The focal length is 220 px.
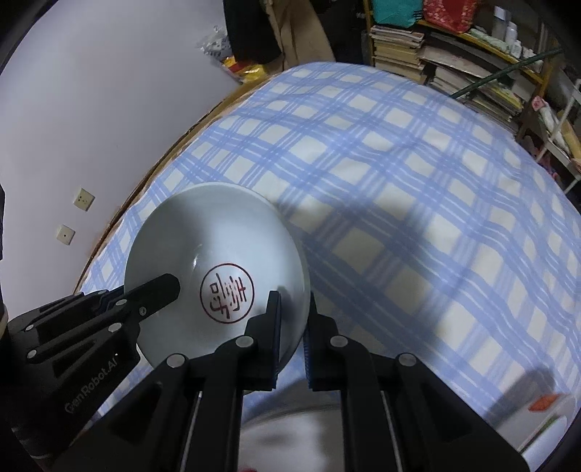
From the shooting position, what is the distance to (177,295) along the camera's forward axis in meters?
0.13

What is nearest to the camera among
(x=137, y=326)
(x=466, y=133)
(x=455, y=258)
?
(x=137, y=326)

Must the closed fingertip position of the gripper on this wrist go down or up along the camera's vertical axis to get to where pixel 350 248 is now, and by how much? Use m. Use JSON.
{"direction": "up", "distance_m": 0.030}

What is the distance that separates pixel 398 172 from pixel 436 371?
0.565 feet

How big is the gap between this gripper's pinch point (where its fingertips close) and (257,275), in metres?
0.03

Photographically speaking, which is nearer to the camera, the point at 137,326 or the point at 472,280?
the point at 137,326

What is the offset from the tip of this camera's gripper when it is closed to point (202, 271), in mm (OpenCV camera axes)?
(-61, -16, 16)

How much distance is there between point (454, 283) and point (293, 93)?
30.5 cm

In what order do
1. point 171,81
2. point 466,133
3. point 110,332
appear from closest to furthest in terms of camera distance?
point 110,332, point 466,133, point 171,81

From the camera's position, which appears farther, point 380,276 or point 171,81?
point 171,81

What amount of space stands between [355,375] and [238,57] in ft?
3.31

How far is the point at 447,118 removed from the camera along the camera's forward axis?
19.2 cm

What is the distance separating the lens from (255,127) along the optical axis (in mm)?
251

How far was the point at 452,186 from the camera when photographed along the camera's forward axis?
165mm

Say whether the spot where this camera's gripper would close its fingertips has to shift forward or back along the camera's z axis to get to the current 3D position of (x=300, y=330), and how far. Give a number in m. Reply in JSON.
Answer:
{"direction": "back", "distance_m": 0.040}

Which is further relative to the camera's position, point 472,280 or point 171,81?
point 171,81

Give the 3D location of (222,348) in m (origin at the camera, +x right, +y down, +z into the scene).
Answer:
(-0.024, 0.039, 0.072)

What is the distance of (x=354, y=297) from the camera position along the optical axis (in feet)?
0.51

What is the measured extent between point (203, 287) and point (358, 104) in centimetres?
26.0

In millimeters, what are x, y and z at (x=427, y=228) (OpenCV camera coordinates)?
(113, -10, 158)

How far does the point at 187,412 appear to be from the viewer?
0.05 m

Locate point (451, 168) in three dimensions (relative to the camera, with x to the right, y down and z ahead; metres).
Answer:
(0.161, -0.072, 0.172)

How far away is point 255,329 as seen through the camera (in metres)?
0.09

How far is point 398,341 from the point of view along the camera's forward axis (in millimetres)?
136

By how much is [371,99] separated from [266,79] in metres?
0.23

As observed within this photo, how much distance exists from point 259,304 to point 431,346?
5.01 inches

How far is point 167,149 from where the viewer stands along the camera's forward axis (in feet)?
2.98
